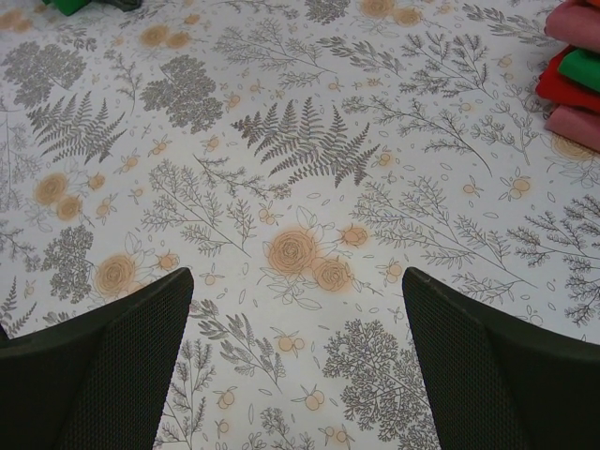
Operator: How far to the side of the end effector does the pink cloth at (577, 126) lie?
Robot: right by 23.1 cm
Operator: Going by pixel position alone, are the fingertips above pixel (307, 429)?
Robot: yes
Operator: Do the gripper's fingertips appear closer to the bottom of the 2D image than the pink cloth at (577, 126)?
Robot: yes
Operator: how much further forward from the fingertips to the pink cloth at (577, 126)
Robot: 17.9 cm
